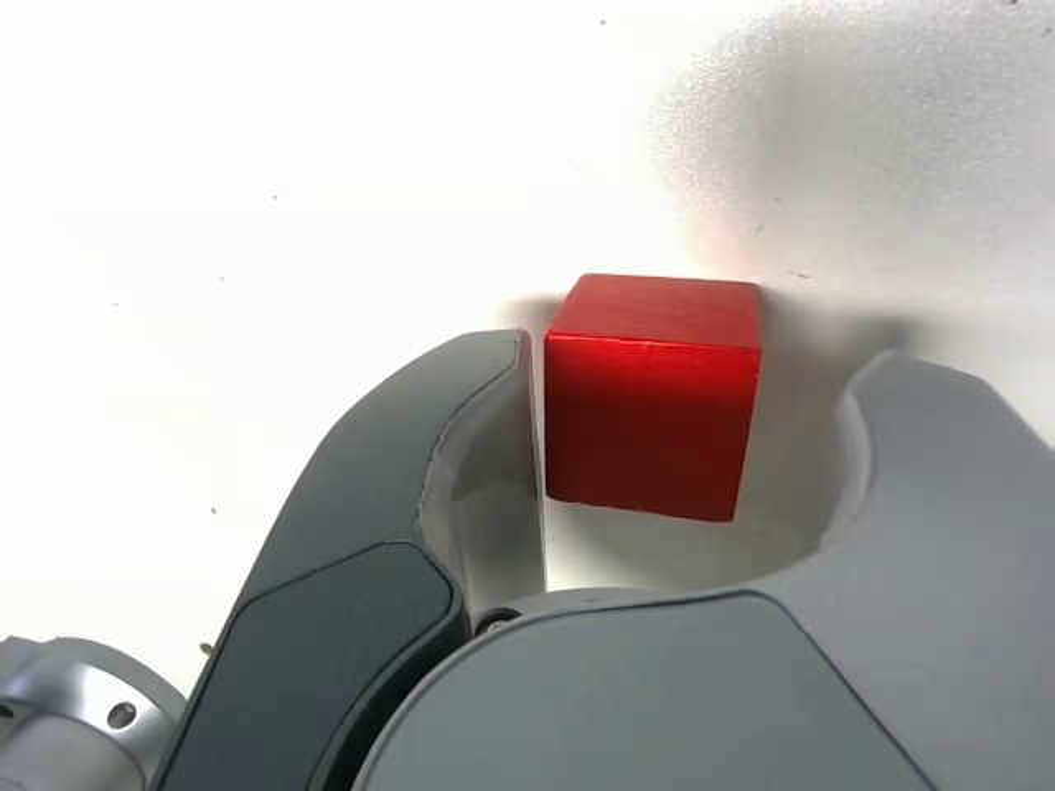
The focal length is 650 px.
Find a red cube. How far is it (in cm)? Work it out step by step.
Pixel: (651, 393)
Opposite edges: (544, 389), (754, 404)
Span in the image = √((754 − 544)² + (404 − 389)²) = 211 px
Actual span ≈ 4.0 cm
Distance from the camera = focal length × actual span / span in the image = 650 × 4.0 / 211 = 12.3 cm
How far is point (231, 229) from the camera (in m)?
0.18
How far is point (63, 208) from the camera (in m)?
0.19
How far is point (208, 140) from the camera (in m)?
0.17
